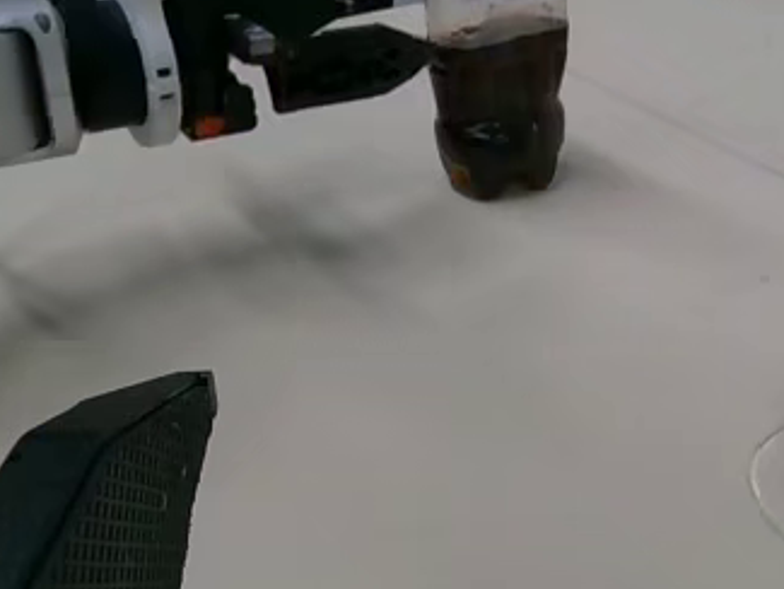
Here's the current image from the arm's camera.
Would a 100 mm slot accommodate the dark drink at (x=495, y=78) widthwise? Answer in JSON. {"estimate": true}
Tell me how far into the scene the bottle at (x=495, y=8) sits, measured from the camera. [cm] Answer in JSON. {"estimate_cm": 40.4}
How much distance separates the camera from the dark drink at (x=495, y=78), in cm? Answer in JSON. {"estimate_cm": 41.8}
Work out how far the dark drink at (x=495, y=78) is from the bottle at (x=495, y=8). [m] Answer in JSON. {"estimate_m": 0.030}
